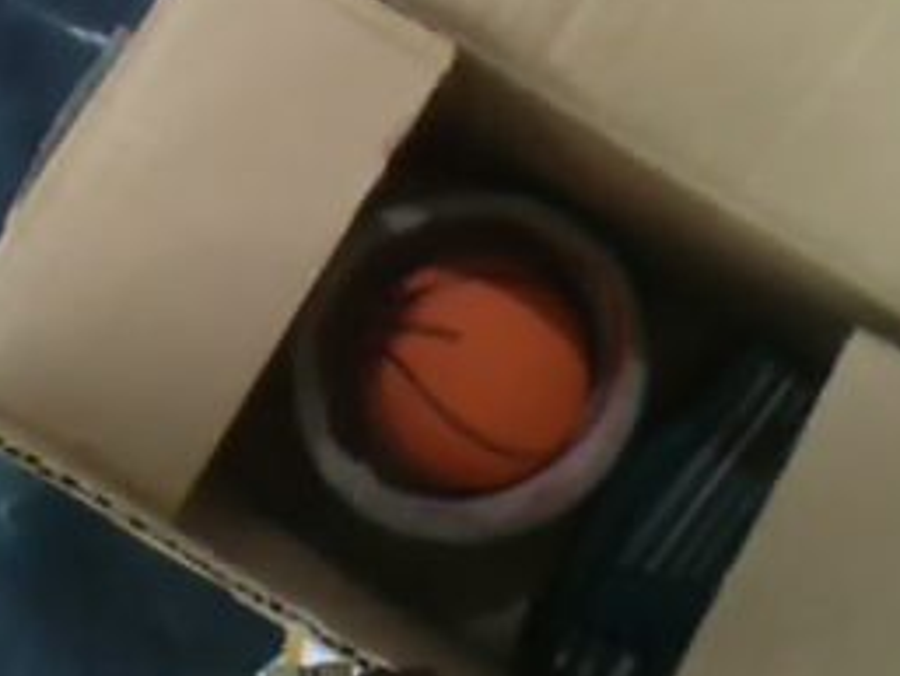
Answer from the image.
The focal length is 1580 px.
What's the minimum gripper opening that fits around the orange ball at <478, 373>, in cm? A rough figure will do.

That'd be about 5 cm.

